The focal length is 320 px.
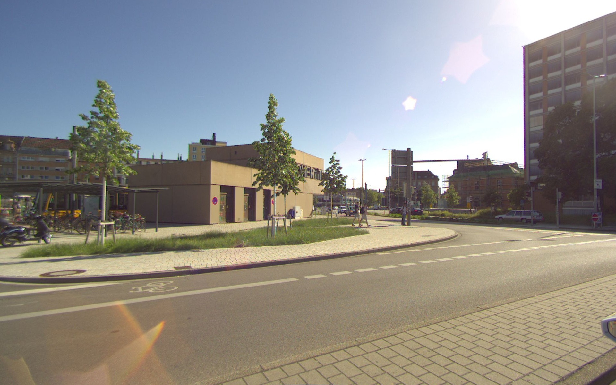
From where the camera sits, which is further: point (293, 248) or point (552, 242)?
point (552, 242)

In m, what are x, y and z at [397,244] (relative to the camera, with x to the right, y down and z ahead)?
(3.15, 1.71, 11.37)

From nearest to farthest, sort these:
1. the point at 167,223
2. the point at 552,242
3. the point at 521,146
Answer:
the point at 552,242 → the point at 167,223 → the point at 521,146

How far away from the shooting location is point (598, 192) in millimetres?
44442

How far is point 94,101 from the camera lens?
11356mm

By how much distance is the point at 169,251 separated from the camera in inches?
385

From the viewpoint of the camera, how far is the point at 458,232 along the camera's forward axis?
16.9m

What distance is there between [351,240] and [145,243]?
24.5ft

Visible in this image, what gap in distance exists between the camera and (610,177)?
37.9m

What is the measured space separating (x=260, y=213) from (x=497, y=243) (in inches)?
827

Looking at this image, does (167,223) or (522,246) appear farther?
(167,223)

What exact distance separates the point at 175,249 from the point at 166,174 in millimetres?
16506

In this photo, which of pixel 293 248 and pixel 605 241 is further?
pixel 605 241

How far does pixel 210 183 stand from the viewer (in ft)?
76.8

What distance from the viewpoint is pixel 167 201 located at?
24.9 m

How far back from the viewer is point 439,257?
8.70m

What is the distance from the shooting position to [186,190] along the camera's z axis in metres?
24.0

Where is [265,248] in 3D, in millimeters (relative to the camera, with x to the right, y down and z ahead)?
(-1457, 1664, 10264)

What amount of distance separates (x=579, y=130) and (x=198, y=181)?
47.9 m

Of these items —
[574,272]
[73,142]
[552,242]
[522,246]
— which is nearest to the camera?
[574,272]

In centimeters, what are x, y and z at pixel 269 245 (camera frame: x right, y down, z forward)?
(-145, 170, 1101)

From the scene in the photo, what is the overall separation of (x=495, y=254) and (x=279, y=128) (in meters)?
9.29

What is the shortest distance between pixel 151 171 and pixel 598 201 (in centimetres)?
5688
